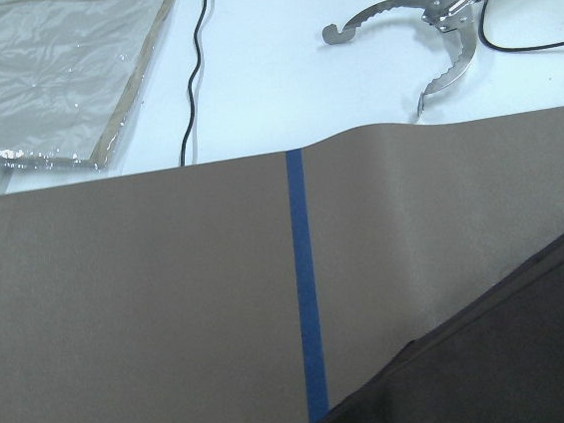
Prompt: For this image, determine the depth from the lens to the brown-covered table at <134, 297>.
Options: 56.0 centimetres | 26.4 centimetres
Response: 26.4 centimetres

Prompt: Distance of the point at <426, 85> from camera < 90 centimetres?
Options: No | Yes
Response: Yes

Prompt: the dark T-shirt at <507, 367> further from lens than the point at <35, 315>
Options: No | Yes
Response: No

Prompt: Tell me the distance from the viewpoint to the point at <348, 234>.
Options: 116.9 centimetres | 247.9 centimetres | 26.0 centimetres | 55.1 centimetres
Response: 26.0 centimetres

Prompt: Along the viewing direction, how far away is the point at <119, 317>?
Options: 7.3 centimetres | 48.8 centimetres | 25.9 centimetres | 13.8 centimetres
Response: 25.9 centimetres

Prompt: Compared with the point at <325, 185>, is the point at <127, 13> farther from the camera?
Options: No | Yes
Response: Yes

